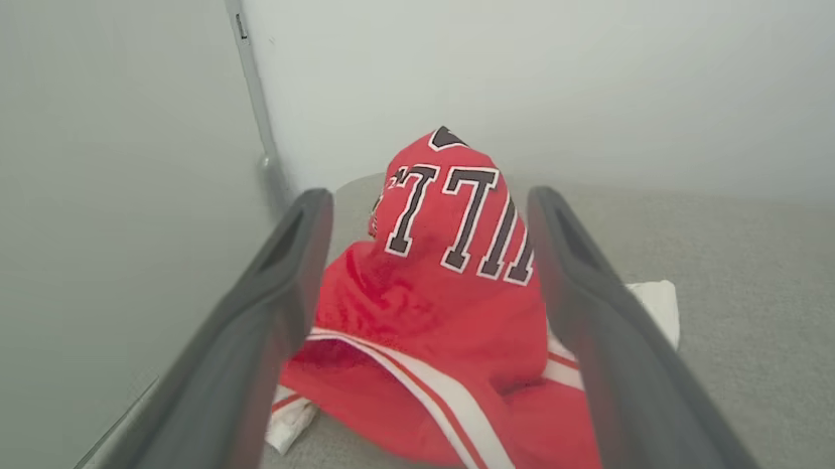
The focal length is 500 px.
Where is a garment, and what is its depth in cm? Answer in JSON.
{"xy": [433, 364], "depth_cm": 23.5}
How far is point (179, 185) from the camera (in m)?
0.64
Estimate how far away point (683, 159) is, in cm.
62.1
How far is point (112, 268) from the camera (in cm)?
55.0
